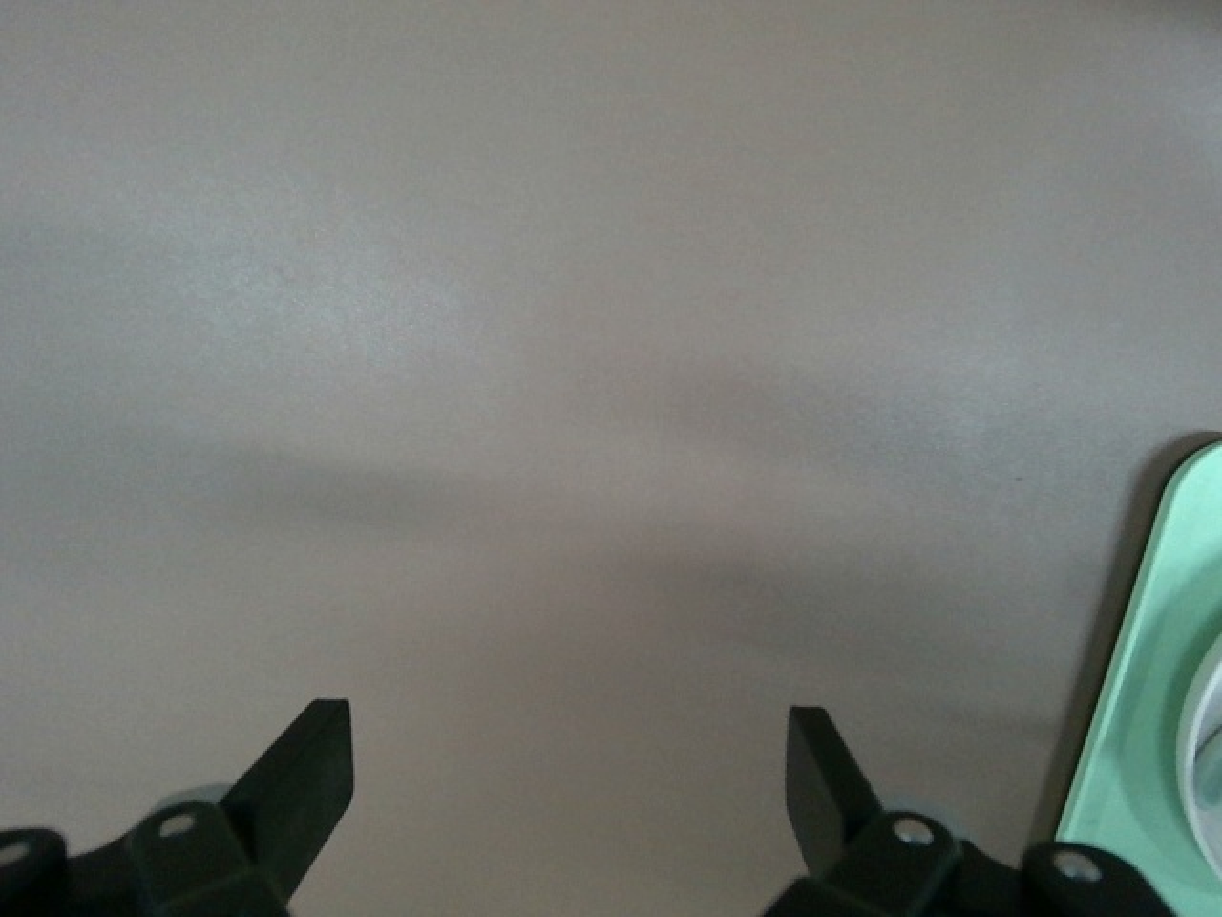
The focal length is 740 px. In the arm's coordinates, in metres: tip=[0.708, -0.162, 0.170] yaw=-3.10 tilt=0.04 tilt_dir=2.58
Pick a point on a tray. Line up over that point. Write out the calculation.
Tray: at (1146, 705)
Going straight down, the gripper lands at: (583, 563)
Offset right in the image ≈ 0.266 m
Offset up in the image ≈ -0.078 m
Image right, in the arm's axes = (cos(yaw), sin(yaw)) = (cos(-3.10), sin(-3.10)) = (-0.999, -0.042)
Image up, in the arm's axes = (-sin(yaw), cos(yaw)) = (0.042, -0.999)
Move = offset right * image right + offset up * image up = 0.266 * (-0.999, -0.042) + (-0.078) * (0.042, -0.999) = (-0.269, 0.067) m
Goal = tip + move = (0.708, -0.162) + (-0.269, 0.067) = (0.439, -0.095) m
Length of the move = sqrt((-0.269)^2 + 0.067^2) = 0.277 m
Lined up to begin with (within 0.02 m)? 0.277 >= 0.02, so no
